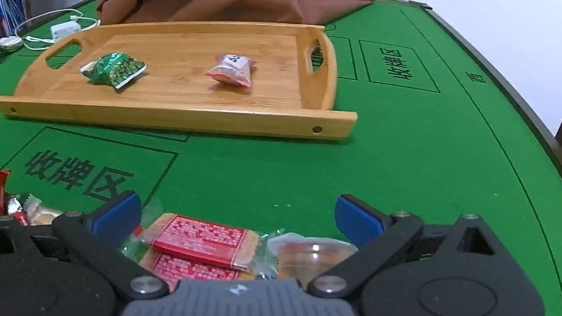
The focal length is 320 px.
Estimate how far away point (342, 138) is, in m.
0.262
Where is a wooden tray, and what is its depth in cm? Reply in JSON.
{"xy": [175, 114], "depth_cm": 25.8}
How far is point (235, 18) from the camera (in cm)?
46.1
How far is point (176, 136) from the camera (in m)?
0.268
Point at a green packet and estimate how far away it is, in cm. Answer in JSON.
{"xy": [114, 69], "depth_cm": 31.7}
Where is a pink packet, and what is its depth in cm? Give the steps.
Location: (232, 69)
Edges: (227, 84), (234, 54)
Span in the image = √((234 − 227)² + (84 − 54)²) = 31 px
Actual span ≈ 3.2 cm
Depth = focal length × actual span / span in the image = 320 × 3.2 / 31 = 33.0 cm
